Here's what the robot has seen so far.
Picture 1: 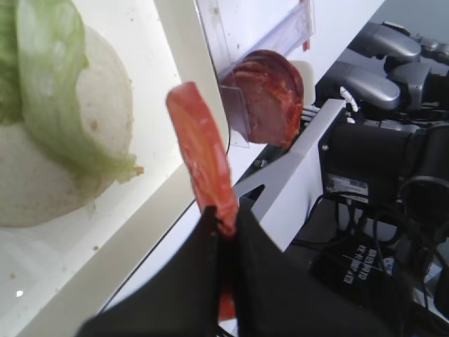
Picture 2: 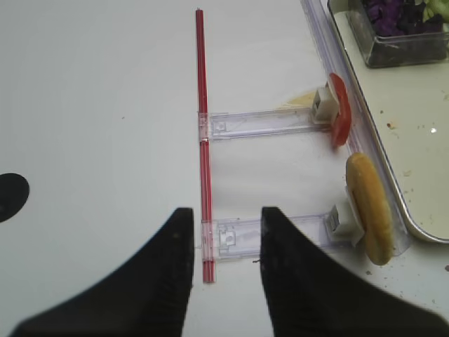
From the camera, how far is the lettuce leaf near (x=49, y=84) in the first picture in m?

0.135 meters

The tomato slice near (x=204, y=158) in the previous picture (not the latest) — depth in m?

0.107 meters

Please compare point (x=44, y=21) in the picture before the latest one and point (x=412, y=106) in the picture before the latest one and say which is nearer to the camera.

Point (x=44, y=21) in the picture before the latest one

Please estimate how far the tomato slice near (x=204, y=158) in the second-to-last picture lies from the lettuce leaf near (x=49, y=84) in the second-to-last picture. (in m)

0.074 meters

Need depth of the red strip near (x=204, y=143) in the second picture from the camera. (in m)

0.395 meters

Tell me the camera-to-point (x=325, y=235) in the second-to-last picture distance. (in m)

0.529 meters

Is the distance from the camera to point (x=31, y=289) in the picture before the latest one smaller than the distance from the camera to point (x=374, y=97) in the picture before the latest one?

Yes

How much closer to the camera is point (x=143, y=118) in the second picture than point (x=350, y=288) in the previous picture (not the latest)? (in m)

0.081 meters

